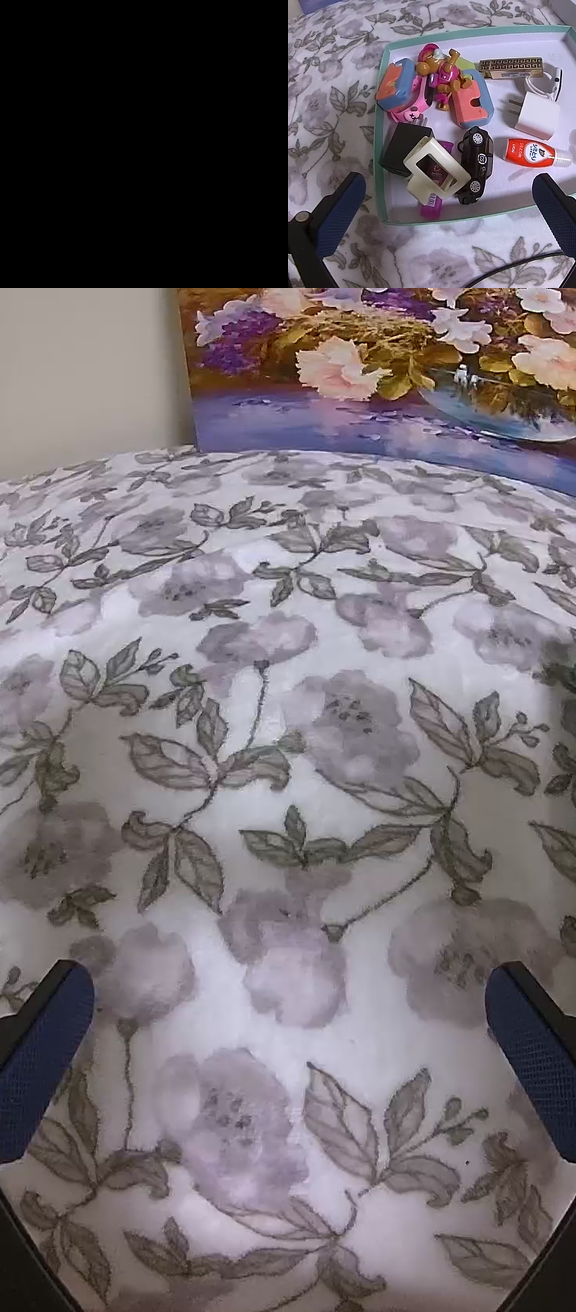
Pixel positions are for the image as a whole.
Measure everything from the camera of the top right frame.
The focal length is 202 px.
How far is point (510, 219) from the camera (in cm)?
17.6
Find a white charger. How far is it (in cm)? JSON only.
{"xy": [534, 115], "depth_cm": 19.5}
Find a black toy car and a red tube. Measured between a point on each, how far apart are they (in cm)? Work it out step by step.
Black toy car: pixel (476, 162), depth ≈ 17.3 cm
Red tube: pixel (530, 153), depth ≈ 18.3 cm
Offset across the image ≈ 5.6 cm
Depth offset = 18.3 - 17.3 = 1.0 cm
Total distance = √(offset across the image² + depth offset²) = √(5.6² + 1.0²) = 5.7 cm
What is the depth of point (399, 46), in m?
0.27
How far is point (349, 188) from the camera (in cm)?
8.5
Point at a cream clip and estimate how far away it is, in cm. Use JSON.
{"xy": [435, 172], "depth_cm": 18.7}
